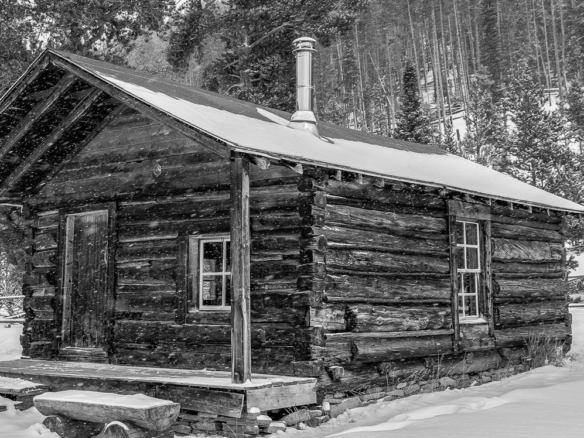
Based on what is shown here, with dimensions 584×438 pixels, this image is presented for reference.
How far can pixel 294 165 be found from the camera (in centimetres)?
921

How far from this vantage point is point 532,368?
14.5 metres

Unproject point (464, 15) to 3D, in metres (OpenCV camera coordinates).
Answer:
(17.22, -20.35, 72.91)

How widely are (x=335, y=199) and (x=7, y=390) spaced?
545 cm

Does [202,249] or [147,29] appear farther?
[147,29]

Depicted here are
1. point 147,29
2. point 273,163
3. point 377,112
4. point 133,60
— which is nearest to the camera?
point 273,163

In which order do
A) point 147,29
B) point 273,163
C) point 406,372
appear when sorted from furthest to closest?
point 147,29
point 406,372
point 273,163

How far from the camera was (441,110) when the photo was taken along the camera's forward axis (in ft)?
214

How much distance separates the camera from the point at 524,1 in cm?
7054

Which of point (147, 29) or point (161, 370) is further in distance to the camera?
point (147, 29)

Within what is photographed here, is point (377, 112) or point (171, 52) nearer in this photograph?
point (171, 52)

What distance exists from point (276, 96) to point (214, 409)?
59.9 ft

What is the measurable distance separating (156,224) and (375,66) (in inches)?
2399

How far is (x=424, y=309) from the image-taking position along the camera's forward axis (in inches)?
467

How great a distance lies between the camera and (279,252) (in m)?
10.1

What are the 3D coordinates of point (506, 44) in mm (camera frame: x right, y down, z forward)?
(19645, -16024, 67019)

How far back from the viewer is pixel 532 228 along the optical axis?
15021 millimetres

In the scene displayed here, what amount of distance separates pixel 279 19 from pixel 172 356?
16.6 meters

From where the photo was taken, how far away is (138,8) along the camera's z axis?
2162 cm

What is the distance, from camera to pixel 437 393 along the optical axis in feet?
38.1

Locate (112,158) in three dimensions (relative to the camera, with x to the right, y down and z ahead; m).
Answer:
(-2.98, -0.99, 11.78)

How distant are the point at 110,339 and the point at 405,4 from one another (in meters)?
70.2

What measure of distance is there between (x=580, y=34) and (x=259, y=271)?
2434 inches
